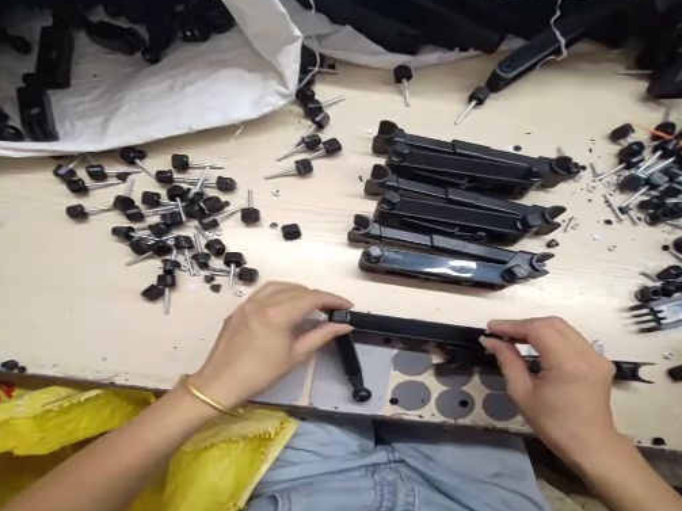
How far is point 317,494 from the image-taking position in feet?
0.956

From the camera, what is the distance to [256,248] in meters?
0.389

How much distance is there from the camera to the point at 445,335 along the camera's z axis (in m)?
0.360

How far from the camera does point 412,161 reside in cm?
39.1

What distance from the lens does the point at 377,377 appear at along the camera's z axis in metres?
0.345

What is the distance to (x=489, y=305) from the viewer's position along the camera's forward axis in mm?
374

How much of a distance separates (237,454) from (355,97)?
442 millimetres

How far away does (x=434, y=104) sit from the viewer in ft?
1.475

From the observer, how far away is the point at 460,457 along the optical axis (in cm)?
38.0

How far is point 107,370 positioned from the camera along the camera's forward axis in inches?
13.53

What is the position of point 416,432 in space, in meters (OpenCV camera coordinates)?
(0.080, 0.245, 0.407)

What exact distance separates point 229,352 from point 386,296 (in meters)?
0.163

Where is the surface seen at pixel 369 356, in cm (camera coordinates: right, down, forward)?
(2.5, 11.4, 34.8)

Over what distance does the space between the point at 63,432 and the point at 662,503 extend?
0.442 m

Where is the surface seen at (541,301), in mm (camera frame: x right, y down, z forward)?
(178, 56, 378)

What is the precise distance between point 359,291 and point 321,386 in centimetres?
11.4

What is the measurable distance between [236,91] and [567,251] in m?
0.343
